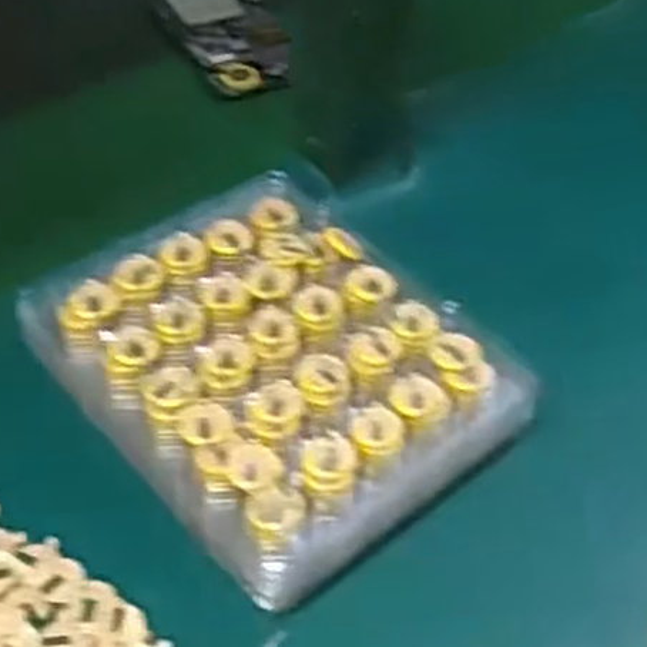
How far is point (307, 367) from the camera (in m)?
0.457
